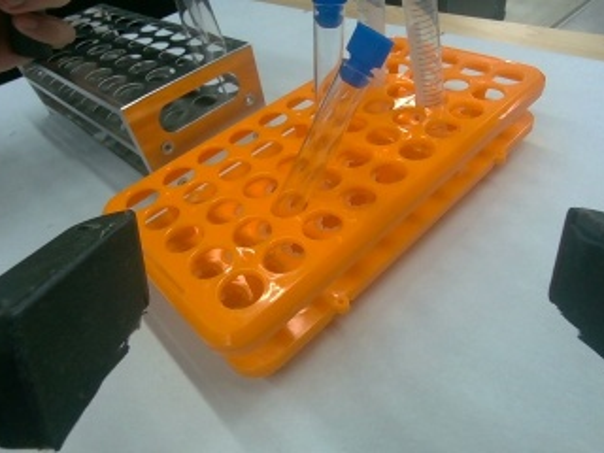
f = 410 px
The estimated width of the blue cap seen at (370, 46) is 1.4 centimeters.
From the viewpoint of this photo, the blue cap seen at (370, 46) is 15.3 centimeters away.
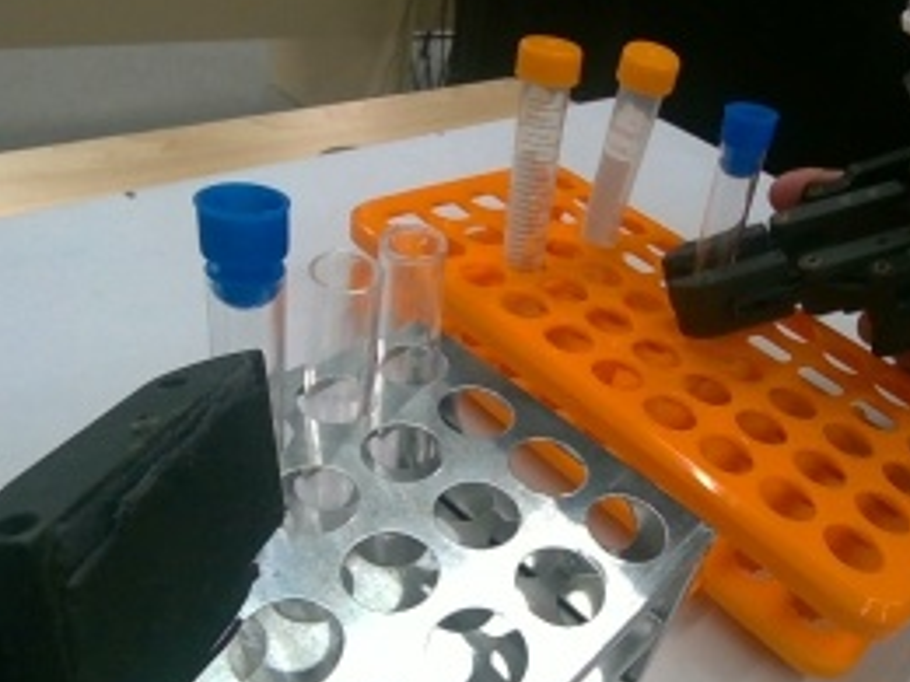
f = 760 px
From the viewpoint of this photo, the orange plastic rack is 24.6 centimeters away.
